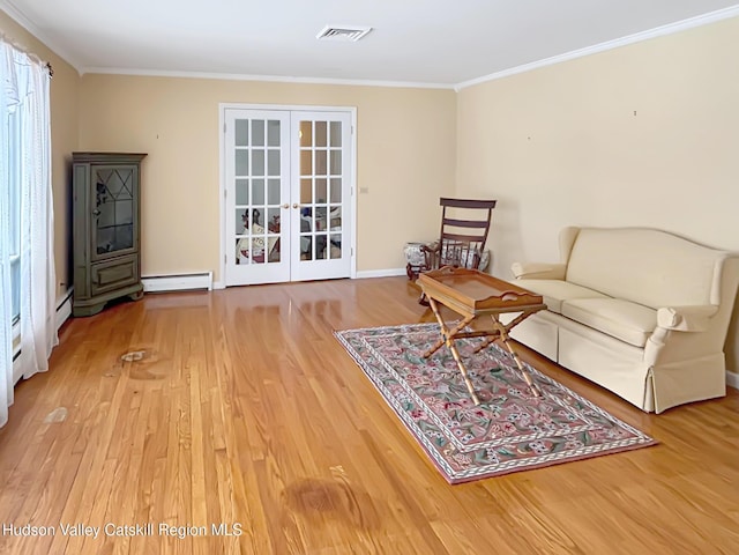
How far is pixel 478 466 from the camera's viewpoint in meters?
2.84

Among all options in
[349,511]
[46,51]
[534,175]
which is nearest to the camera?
[349,511]

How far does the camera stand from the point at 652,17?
4.04 m

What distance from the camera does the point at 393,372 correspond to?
4062 mm

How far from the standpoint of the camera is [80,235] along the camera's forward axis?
5.39 meters

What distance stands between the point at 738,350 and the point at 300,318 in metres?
3.50

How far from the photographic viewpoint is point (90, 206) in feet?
17.8

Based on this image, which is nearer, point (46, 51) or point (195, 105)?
point (46, 51)

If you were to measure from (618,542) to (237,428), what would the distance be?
6.46ft

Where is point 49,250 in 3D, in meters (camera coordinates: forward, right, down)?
(4.36, -2.38, -0.20)

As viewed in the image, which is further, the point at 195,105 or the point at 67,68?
the point at 195,105

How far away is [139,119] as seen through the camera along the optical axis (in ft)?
20.7

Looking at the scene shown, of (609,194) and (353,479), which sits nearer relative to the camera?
(353,479)

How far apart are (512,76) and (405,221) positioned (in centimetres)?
216

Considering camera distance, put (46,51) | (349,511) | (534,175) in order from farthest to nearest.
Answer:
(534,175)
(46,51)
(349,511)

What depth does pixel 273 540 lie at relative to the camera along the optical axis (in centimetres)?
228

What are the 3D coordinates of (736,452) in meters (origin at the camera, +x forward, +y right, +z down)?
(3.01, 1.88, 0.90)

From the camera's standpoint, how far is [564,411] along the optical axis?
11.4ft

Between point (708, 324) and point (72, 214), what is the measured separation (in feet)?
17.5

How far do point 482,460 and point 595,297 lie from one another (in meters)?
1.97

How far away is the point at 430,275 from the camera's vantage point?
4.36 m

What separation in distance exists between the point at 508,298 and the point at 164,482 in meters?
2.21

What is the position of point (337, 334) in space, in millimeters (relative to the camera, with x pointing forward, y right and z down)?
(4988, -270, 486)
